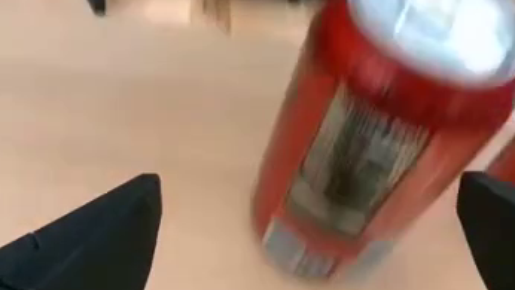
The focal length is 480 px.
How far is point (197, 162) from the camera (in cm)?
23.4
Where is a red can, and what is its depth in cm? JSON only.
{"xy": [401, 98], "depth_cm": 12.3}
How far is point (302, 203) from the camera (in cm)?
16.8
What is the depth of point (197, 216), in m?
0.21
